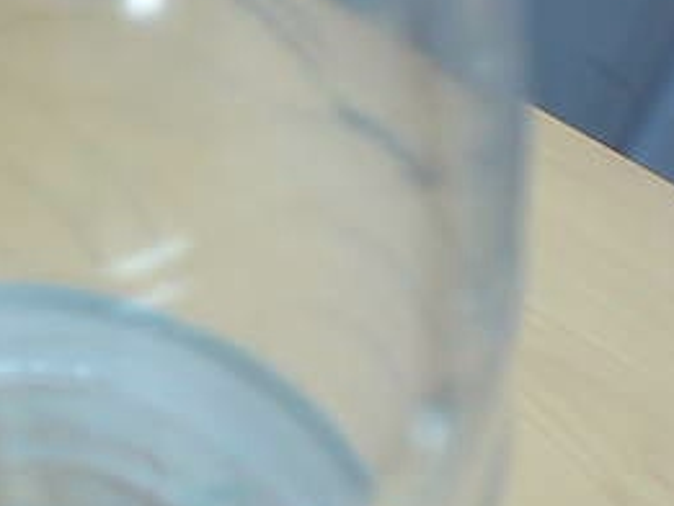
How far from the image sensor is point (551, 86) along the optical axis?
186.1 cm

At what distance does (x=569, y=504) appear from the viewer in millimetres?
364

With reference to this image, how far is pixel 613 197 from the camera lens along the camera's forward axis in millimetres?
549

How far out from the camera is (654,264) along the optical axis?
51.0cm

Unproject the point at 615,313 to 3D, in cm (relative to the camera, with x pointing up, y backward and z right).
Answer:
(-2.4, -46.7, 10.5)

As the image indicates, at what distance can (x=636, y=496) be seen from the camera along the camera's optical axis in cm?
37.8

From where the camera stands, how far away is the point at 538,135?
0.578 meters

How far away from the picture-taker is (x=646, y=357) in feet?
1.468

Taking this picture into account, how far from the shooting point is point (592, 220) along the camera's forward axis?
20.67 inches

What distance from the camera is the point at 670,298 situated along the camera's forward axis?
1.610 ft
